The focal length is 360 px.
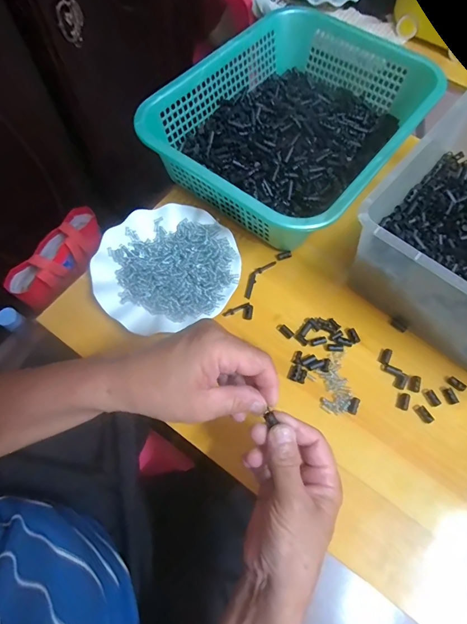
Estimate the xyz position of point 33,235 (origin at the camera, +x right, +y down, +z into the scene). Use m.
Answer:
(-0.463, -0.177, 0.838)

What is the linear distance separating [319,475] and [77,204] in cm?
84.4

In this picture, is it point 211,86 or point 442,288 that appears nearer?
point 442,288

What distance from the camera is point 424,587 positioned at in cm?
34.1

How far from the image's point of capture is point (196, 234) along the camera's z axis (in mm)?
481

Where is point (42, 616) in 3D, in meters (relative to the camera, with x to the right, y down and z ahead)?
(-0.138, 0.220, 0.265)

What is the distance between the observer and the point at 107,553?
378 millimetres

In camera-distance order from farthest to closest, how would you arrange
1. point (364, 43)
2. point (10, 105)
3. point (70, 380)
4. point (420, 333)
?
1. point (10, 105)
2. point (364, 43)
3. point (420, 333)
4. point (70, 380)

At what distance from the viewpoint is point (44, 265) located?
772 mm

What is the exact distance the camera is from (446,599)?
1.106 ft

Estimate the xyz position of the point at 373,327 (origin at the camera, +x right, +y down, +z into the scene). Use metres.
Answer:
(0.177, 0.020, 0.454)

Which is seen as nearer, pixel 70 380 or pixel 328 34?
pixel 70 380

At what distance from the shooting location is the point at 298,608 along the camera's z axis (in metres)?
0.25

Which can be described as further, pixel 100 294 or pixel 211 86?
pixel 211 86

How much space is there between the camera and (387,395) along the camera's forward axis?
41.8cm

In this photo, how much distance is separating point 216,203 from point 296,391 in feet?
0.88

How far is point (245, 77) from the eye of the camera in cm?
57.9

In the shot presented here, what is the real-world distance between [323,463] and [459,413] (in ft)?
0.69

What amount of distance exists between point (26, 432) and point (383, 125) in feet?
2.10

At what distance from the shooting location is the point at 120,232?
48.0 cm

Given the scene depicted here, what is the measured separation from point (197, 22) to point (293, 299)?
0.79 metres

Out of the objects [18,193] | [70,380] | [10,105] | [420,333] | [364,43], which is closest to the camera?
[70,380]

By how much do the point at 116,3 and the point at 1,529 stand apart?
79.7 cm
